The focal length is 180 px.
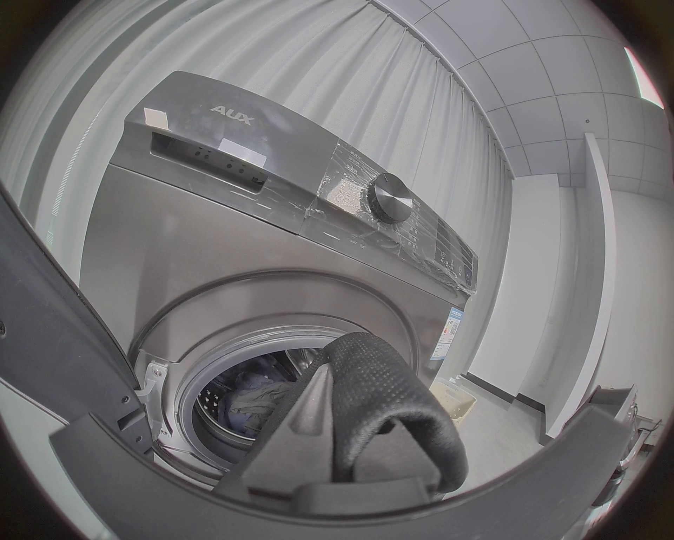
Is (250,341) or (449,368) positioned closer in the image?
(250,341)

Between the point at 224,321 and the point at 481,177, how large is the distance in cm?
212.9

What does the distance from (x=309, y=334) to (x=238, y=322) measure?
3.11 inches

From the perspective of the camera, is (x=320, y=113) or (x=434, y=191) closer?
(x=320, y=113)

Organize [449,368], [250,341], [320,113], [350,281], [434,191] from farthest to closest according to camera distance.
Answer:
[449,368], [434,191], [320,113], [350,281], [250,341]

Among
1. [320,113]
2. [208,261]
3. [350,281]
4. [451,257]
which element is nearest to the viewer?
[208,261]

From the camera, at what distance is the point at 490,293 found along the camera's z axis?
1774 millimetres

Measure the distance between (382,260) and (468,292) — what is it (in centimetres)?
23.7

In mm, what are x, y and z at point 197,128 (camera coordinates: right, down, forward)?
(-122, -123, 109)

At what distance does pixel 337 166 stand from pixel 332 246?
86 millimetres

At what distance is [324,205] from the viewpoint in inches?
6.77

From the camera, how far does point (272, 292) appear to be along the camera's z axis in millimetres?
182

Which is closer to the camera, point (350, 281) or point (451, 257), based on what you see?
point (350, 281)

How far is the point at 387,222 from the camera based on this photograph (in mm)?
203

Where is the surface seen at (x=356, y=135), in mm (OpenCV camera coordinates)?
(94, -630, 746)

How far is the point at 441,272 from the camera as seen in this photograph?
265 millimetres

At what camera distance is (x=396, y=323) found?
0.847ft

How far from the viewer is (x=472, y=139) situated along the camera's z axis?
1255mm

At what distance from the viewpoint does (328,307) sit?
21.2 centimetres

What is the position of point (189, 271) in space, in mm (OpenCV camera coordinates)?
(-133, 3, 137)

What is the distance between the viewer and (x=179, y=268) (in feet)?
0.434

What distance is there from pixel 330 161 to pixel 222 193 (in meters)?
0.110

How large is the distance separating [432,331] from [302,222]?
0.936 ft
